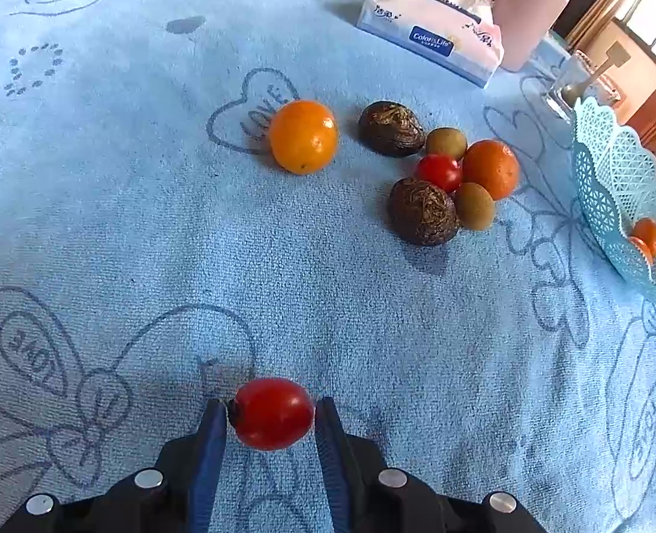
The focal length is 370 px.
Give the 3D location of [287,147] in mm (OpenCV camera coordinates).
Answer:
(-19, -61, 180)

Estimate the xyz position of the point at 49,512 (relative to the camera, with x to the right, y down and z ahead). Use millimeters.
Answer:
(-58, 51, 48)

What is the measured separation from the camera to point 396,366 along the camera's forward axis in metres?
0.167

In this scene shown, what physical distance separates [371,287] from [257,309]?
0.185ft

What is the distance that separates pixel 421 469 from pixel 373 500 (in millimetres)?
92

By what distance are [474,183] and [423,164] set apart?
33 mm

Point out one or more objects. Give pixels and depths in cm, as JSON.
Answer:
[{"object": "table", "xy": [94, 219], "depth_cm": 15.7}, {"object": "small red cherry tomato", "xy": [271, 414], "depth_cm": 11.3}]

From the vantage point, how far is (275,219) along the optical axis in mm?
182

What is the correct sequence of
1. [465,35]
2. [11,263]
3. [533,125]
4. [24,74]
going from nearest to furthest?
[11,263]
[24,74]
[465,35]
[533,125]

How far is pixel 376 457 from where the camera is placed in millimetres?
86

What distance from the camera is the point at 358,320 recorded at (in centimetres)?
17.1

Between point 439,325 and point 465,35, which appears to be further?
point 465,35

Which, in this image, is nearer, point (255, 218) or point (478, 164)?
point (255, 218)

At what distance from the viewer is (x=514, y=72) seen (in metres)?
0.339

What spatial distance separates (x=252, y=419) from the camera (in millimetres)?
113

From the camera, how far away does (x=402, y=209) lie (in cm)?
19.0

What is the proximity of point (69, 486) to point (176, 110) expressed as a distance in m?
0.209

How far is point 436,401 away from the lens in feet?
0.540
